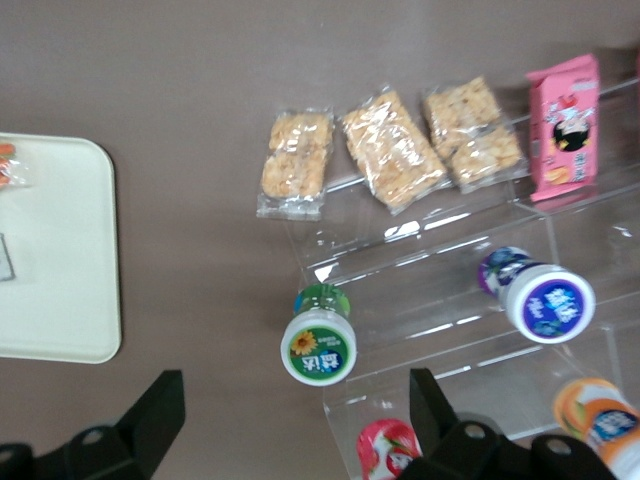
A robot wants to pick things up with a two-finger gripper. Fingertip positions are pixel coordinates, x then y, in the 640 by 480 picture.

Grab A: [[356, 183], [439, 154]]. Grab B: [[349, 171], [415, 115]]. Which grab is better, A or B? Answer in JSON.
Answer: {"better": "B", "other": "blocked"}

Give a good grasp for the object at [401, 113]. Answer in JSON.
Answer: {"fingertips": [[358, 186], [422, 130]]}

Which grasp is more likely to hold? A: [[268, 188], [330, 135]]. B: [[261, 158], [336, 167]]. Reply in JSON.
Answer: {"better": "B", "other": "too_narrow"}

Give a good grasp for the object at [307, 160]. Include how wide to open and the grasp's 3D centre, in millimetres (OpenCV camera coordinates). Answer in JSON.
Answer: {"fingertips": [[258, 157], [339, 168]], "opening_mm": 85, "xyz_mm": [-27, -81, 400]}

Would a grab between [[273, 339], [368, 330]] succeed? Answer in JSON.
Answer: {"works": true}

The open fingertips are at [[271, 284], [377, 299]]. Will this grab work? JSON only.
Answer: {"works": false, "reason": "slips"}

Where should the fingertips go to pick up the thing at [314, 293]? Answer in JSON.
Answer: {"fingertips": [[273, 329], [367, 339]]}

